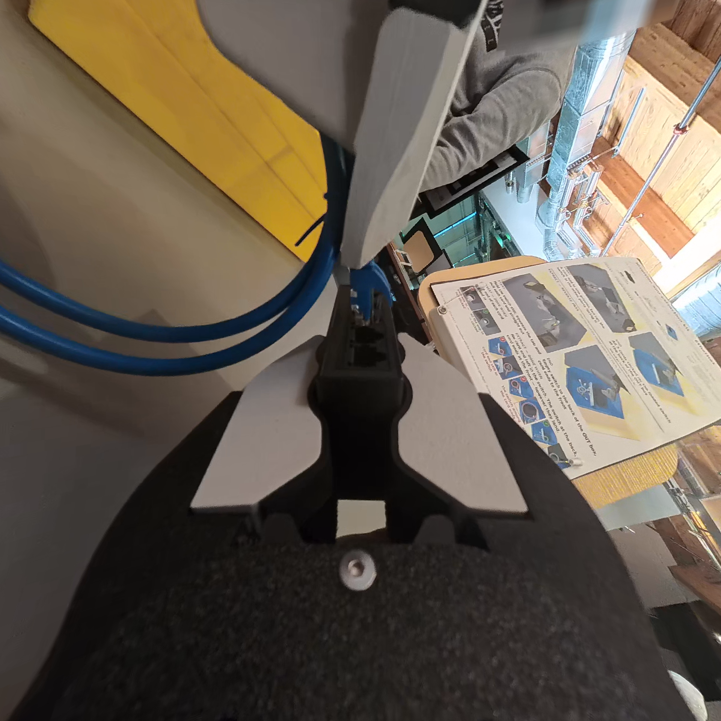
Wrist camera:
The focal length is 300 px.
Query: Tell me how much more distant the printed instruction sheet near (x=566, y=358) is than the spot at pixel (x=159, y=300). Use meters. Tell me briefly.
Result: Something like 0.234 m.
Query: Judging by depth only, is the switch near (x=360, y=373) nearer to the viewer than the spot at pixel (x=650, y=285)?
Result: yes
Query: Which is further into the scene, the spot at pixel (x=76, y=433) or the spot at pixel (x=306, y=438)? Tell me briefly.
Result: The spot at pixel (x=76, y=433).
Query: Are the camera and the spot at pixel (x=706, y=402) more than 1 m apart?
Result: no
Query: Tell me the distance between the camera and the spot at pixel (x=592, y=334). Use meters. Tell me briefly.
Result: 0.422 m from the camera.
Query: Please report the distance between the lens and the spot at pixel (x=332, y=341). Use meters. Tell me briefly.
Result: Somewhere near 0.096 m.
